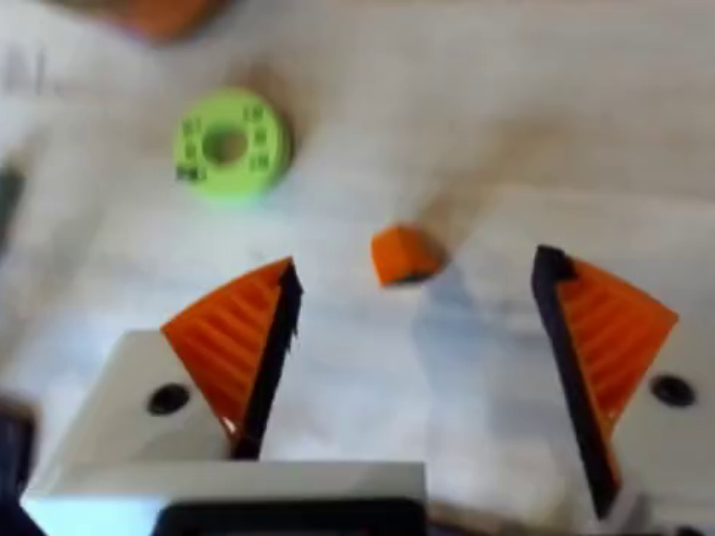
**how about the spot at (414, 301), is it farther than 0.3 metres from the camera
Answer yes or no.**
Yes

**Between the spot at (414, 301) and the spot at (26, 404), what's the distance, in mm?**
About 337 millimetres

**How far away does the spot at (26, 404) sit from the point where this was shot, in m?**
About 0.473 metres

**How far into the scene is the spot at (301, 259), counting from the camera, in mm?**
About 403 millimetres

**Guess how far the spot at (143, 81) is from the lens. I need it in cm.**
About 45.3 centimetres

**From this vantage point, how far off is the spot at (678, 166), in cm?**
About 32.9 centimetres

